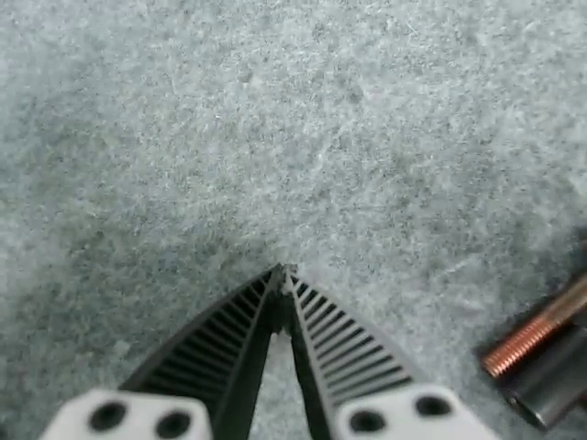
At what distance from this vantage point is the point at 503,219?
0.543 feet

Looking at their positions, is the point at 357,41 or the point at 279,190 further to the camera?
the point at 357,41

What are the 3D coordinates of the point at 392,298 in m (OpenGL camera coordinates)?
(0.038, -0.029, -0.158)

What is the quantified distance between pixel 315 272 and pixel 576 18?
175 mm

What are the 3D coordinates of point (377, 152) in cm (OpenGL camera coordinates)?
(3.6, 2.9, -17.6)

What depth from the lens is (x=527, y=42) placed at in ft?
0.63

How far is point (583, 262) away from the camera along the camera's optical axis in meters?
0.16

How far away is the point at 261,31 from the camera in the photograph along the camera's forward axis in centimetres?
19.7

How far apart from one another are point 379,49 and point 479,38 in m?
0.05

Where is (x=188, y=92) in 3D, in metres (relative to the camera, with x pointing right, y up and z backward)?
(-0.048, 0.059, -0.188)

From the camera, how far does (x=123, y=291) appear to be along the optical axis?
0.16m

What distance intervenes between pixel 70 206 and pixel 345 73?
0.13 m

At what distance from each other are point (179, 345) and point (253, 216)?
3.13 inches

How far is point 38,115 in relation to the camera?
187mm

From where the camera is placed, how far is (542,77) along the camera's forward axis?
0.18 metres

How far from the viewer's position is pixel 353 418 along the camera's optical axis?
73 millimetres

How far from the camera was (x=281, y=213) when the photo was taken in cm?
16.9

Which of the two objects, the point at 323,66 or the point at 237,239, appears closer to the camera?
the point at 237,239

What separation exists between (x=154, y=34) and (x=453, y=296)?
179 mm

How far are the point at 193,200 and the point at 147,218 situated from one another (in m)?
0.02

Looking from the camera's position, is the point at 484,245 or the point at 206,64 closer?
the point at 484,245
